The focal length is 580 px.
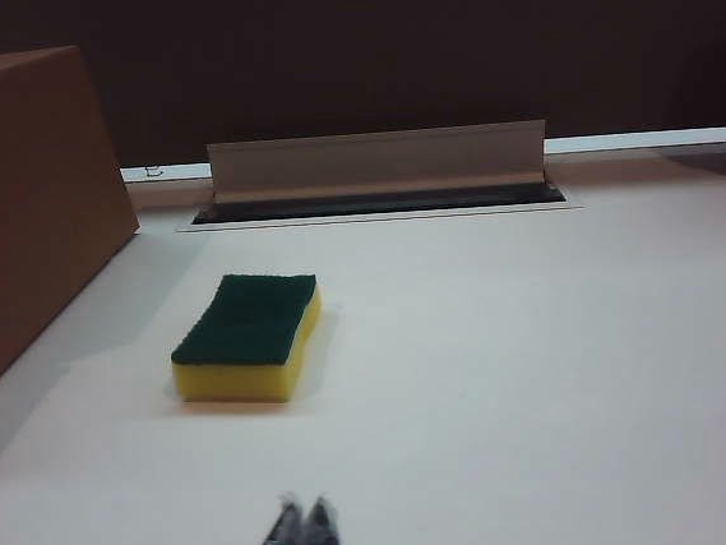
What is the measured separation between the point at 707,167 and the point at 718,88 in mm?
99

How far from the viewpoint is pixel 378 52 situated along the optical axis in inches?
24.87

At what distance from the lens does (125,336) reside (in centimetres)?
42.0

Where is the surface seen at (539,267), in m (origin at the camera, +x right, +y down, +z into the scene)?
(0.141, -0.004, 0.464)

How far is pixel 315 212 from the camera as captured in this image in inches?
23.72

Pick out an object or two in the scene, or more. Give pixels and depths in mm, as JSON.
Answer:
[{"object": "sponge", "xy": [250, 337], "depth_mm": 356}]

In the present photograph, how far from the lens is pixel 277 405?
342 millimetres

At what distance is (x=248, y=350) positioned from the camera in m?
0.344

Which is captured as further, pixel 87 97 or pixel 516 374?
pixel 87 97

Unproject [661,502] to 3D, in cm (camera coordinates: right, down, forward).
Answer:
(13.6, 10.5, 26.3)

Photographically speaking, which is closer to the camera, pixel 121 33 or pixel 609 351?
pixel 609 351

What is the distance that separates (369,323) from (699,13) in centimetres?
50.0

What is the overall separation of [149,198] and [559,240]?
45.4 centimetres

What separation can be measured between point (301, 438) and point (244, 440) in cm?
3.2

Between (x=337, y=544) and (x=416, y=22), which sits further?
(x=416, y=22)

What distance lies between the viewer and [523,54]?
0.631 metres

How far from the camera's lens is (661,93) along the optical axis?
25.67 inches

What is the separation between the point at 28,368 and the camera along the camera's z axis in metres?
0.395
